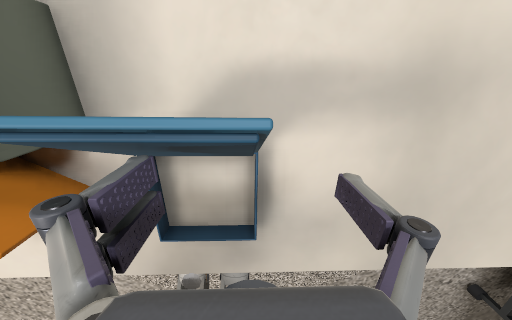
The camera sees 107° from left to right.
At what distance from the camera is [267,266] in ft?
1.139

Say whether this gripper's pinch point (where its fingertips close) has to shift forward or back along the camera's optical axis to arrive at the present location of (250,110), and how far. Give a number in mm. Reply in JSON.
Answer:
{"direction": "forward", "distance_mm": 105}

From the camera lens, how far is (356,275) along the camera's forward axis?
1572mm

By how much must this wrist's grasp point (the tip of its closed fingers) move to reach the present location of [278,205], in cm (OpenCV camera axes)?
(3.9, 5.3, 16.3)

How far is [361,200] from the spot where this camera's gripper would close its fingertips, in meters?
0.068

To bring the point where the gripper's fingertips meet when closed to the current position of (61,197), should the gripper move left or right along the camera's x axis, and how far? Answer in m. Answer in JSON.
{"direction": "left", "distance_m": 0.072}

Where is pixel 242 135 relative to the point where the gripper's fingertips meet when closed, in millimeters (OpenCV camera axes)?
(-2, -29, -40)

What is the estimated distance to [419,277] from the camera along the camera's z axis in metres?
0.067

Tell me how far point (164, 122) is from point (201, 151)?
0.205ft

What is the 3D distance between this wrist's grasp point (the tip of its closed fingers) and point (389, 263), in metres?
0.085

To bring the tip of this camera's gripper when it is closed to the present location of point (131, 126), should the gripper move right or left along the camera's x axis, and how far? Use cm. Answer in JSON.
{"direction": "left", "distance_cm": 5.0}

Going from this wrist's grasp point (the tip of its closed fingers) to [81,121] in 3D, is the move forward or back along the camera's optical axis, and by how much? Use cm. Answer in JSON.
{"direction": "back", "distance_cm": 4.9}

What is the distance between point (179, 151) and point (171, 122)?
6.6 centimetres

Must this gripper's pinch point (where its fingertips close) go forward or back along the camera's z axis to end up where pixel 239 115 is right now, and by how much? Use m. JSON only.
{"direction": "forward", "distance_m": 0.107}

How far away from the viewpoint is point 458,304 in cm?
178.2

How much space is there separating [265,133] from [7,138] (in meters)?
0.119

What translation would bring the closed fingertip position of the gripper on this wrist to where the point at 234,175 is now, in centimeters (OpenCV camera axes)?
(-2.6, 0.5, 14.0)

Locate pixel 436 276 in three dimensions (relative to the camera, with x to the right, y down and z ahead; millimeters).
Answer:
(1522, 982, 1612)

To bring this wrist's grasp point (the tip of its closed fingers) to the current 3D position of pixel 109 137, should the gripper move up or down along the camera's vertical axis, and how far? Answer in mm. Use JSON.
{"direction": "up", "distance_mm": 28}

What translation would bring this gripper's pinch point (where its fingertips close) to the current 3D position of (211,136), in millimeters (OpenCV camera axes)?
(-17, -28, -41)
